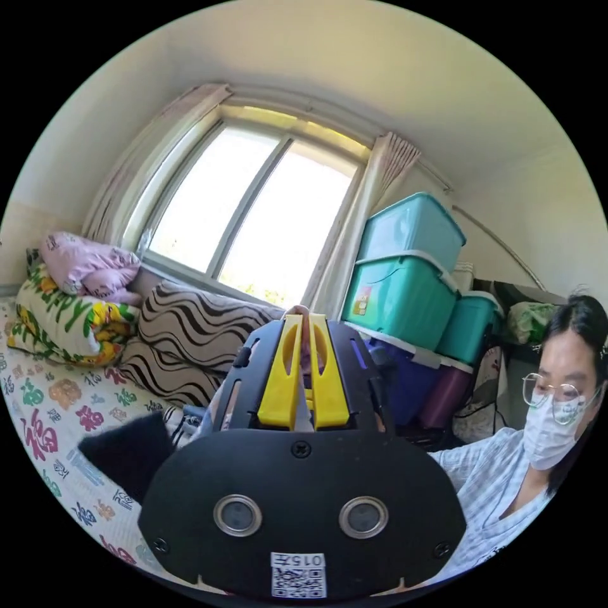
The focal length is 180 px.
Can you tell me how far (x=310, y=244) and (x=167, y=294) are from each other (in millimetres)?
1009

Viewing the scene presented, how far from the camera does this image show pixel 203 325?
2.439 ft

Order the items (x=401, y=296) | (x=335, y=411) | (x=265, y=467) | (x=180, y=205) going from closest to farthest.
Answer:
(x=265, y=467)
(x=335, y=411)
(x=401, y=296)
(x=180, y=205)

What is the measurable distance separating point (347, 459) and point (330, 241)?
1365 millimetres

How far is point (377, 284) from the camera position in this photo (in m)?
0.691

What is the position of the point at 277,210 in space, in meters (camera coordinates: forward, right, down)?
(1.222, -0.219, -0.750)

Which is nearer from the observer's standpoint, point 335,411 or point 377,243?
point 335,411

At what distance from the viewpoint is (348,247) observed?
37.41 inches

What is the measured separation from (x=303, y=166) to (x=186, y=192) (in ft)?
3.290

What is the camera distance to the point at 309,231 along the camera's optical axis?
1.279 meters

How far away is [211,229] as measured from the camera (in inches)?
44.48

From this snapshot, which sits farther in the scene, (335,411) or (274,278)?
(274,278)

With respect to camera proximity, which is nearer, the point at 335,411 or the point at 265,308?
the point at 335,411

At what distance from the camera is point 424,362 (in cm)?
52.1

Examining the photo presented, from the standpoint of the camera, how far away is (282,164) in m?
1.201

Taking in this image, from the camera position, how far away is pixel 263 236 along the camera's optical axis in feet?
3.993

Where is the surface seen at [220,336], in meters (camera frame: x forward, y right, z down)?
(0.743, -0.384, 0.122)

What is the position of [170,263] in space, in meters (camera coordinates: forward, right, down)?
(1.035, -0.971, -0.327)

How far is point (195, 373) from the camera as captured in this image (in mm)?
718

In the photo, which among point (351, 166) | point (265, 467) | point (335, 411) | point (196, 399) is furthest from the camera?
point (351, 166)

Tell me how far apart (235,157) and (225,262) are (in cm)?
93.8

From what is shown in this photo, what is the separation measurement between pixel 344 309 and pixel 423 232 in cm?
51.3

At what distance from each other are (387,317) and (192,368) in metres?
0.873
